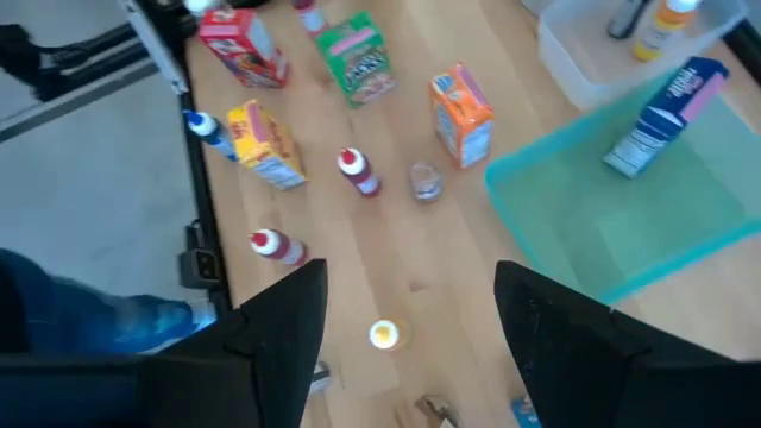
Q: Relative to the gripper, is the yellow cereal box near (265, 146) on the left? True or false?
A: True
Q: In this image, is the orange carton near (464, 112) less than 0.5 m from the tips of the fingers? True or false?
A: True
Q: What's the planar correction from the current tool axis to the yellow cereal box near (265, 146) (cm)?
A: Left by 14.0 cm, down by 3.0 cm
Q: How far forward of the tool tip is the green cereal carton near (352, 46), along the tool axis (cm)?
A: 39.7 cm
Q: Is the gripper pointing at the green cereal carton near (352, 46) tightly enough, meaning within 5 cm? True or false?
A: False
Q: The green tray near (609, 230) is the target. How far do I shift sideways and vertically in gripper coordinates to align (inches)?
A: Right by 10.2 in, down by 4.9 in
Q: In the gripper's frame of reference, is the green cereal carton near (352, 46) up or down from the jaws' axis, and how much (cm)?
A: Up by 7.7 cm
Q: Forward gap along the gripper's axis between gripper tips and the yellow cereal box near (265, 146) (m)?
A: 0.341 m
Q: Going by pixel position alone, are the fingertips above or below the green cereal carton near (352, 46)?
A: Below
